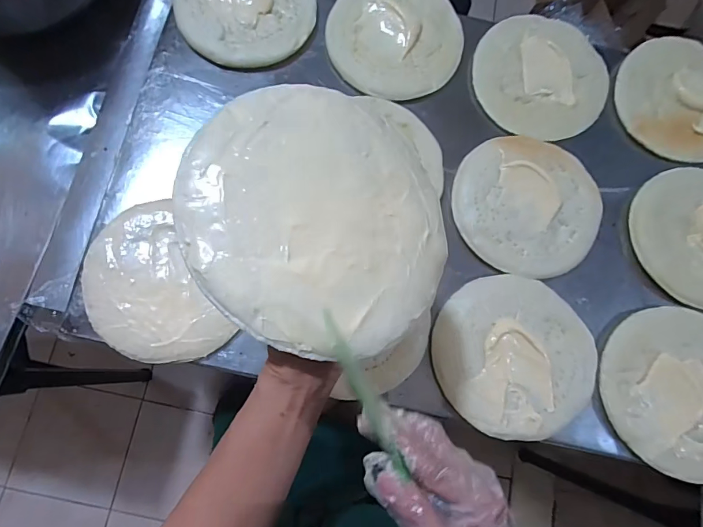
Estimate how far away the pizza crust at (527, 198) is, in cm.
55.8
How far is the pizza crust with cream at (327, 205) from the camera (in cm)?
27.7
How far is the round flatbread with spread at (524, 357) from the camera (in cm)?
51.0
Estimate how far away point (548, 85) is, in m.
0.591
